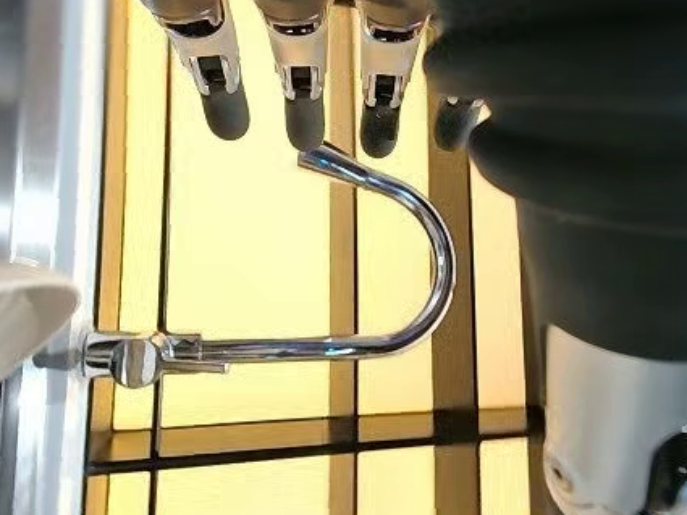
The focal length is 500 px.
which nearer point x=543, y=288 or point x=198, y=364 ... point x=543, y=288
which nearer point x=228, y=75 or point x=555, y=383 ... point x=555, y=383
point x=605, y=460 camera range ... 7 cm
